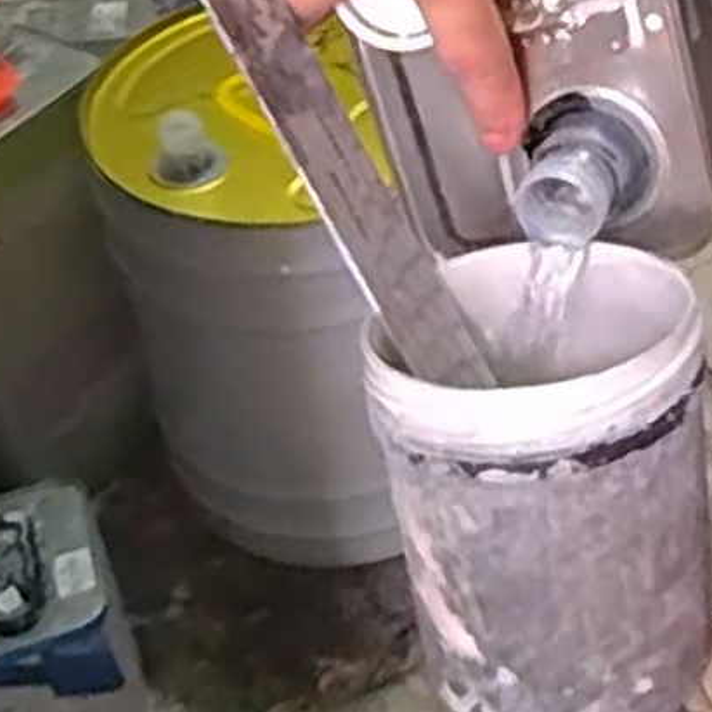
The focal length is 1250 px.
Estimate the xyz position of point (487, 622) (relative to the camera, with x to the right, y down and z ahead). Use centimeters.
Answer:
(3.5, 6.8, 33.1)

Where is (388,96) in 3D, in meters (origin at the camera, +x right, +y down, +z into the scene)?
(0.011, -0.086, 0.406)

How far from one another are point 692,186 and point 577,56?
2.14 inches

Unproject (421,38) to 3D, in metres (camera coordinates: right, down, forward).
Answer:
(0.019, -0.095, 0.367)

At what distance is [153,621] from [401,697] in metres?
0.186

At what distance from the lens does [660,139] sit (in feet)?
1.223

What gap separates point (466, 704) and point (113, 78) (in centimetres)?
55.6

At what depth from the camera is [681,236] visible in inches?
15.08

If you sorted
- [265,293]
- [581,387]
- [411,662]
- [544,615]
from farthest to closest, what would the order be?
[411,662] → [265,293] → [544,615] → [581,387]

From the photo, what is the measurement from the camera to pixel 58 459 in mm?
927

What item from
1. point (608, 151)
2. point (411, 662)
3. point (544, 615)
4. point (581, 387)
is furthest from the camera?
point (411, 662)

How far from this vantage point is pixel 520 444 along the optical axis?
30.3cm

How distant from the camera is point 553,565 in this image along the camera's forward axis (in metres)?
0.317

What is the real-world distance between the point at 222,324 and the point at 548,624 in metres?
0.460

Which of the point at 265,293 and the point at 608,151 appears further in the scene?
the point at 265,293

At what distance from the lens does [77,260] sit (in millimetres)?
867

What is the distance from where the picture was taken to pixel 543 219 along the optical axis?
36.6 cm

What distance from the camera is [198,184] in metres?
0.722

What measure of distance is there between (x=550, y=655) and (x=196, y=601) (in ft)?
2.001

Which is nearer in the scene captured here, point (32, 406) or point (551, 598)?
point (551, 598)

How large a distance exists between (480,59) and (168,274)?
450 mm

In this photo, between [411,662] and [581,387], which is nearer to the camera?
[581,387]

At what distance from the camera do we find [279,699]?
850 millimetres
